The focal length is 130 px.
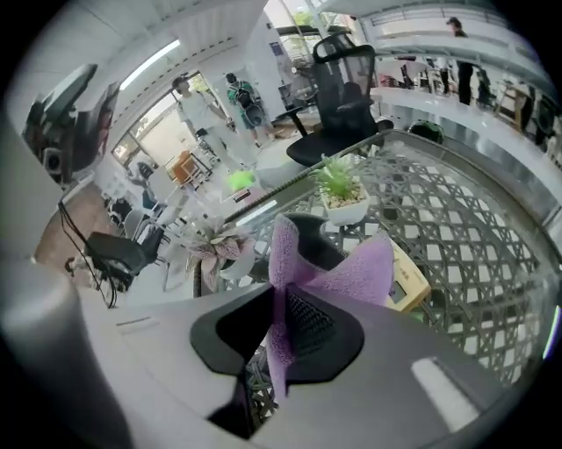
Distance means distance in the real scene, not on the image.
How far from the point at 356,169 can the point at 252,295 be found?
0.29 metres

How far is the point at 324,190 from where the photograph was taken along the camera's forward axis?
161mm

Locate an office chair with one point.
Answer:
(338, 82)

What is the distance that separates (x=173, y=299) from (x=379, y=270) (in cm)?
173.5

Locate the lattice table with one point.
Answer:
(479, 219)

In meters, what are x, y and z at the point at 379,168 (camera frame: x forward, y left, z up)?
(0.226, -0.201, 0.106)

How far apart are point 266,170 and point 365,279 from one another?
1.39m

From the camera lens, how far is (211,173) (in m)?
3.06

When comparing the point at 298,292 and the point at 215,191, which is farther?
the point at 215,191

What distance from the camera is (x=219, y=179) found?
2.52 metres

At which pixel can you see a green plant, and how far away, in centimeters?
(342,186), 14.4 centimeters

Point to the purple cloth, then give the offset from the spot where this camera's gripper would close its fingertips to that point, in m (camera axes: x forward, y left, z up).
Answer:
[370, 268], offset (-0.003, -0.087, 0.008)

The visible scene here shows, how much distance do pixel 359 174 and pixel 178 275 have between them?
1806 millimetres

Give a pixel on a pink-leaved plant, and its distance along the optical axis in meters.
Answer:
(216, 242), 0.138 meters

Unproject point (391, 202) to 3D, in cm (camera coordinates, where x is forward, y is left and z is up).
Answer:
(17.8, -17.7, 2.9)

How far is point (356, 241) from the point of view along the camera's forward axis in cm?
16.8

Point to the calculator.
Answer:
(413,283)

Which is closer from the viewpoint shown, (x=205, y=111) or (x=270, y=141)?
(x=205, y=111)

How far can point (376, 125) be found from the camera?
62.7 centimetres

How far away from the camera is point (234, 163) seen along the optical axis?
1.84 meters

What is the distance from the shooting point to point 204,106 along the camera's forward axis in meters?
1.06

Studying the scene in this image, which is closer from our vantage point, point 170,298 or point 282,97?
point 170,298

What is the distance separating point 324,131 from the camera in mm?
918
